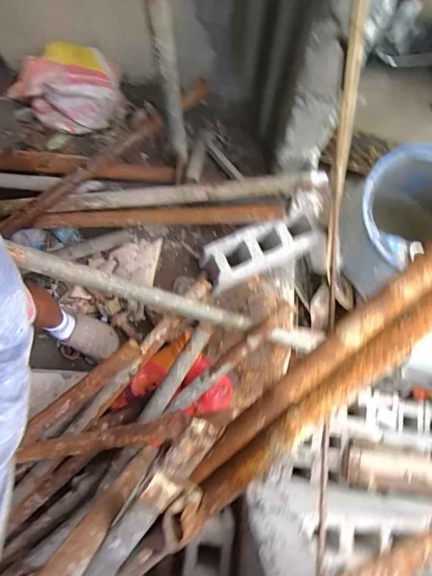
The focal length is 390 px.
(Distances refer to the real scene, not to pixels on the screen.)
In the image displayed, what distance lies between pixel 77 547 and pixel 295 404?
1.193 ft

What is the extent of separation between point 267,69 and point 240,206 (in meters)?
0.508

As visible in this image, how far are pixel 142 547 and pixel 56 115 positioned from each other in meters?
1.334

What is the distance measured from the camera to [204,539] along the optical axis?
1.031 meters

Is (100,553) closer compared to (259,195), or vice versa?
(100,553)

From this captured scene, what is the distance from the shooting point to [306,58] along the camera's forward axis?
0.858 m

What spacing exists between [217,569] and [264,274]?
0.887 meters

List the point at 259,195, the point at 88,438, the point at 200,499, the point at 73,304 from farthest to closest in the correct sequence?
the point at 73,304 > the point at 259,195 > the point at 88,438 > the point at 200,499

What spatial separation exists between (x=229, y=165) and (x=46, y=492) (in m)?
1.160

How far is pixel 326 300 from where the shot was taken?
1.875 meters

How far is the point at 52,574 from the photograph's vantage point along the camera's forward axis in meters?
0.465

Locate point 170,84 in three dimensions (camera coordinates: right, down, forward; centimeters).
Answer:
(-11.0, -49.4, 93.9)

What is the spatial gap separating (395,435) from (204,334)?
3.435 ft

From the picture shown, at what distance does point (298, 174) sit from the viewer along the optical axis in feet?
3.811

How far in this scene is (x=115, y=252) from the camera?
1.332m

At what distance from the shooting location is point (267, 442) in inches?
23.44

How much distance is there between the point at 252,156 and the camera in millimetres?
1464

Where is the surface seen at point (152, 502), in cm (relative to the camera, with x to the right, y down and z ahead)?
(-9.7, 32.8, 59.2)

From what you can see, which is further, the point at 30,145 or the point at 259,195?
the point at 30,145

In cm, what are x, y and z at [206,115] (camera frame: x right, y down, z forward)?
(-3.8, -66.3, 148.3)

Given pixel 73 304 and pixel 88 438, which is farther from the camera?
pixel 73 304

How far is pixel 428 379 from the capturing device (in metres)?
1.831

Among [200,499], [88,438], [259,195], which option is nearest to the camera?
[200,499]
